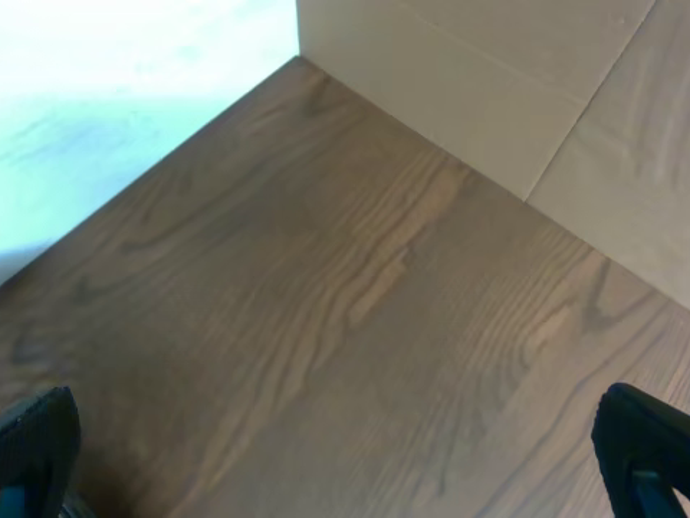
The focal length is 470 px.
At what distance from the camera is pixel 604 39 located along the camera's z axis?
1.292ft

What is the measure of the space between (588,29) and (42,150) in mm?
548

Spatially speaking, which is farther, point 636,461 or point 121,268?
point 121,268

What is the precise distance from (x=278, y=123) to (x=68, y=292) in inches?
14.00

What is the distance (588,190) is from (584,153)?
5.3 centimetres

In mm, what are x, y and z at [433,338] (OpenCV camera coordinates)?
(102, 92, 539)

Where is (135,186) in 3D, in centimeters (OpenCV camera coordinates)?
(-28.2, -9.8, 62.4)

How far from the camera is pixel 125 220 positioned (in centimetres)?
60.1

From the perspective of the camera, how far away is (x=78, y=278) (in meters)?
0.567

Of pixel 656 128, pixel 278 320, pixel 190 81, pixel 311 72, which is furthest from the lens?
pixel 311 72

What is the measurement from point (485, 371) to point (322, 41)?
1.634ft

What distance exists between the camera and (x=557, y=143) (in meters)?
0.506

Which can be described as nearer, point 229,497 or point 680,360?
point 229,497

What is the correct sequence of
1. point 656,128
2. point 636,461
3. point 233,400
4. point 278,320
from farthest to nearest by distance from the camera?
point 278,320
point 233,400
point 656,128
point 636,461

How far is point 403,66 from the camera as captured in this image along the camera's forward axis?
58.8cm

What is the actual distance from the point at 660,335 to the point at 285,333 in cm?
43.7

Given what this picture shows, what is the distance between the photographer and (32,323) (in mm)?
542

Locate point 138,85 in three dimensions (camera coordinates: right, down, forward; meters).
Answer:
(-0.240, -0.202, 0.537)

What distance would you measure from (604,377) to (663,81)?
0.313 metres

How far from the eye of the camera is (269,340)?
1.760ft

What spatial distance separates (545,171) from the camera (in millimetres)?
548

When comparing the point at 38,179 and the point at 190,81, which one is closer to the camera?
the point at 38,179

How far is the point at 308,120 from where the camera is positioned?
67.6 cm
